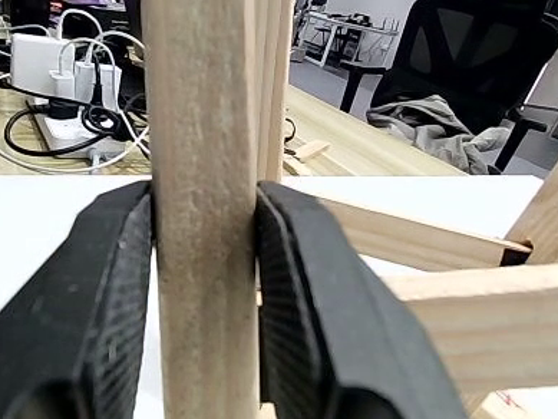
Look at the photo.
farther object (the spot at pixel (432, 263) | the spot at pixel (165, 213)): The spot at pixel (432, 263).
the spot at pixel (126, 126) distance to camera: 47 cm.
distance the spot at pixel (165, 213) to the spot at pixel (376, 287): 4 cm.
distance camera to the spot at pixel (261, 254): 9 cm.
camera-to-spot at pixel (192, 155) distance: 8 cm.
